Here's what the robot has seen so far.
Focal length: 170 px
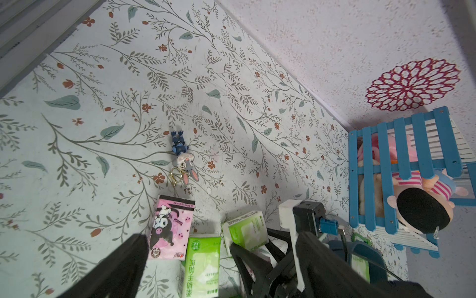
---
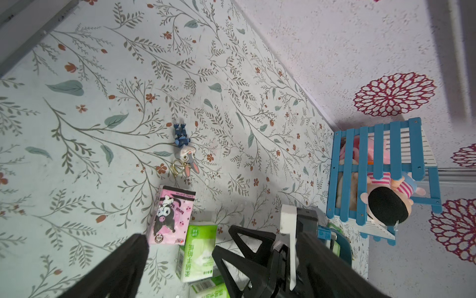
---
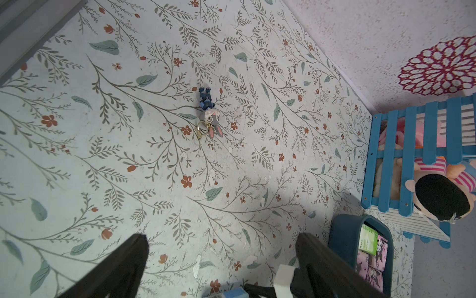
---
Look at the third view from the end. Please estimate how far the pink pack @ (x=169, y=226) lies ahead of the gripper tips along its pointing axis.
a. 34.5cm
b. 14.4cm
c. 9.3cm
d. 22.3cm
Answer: c. 9.3cm
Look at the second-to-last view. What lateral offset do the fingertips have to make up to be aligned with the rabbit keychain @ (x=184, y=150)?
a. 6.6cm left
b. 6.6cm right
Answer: a. 6.6cm left
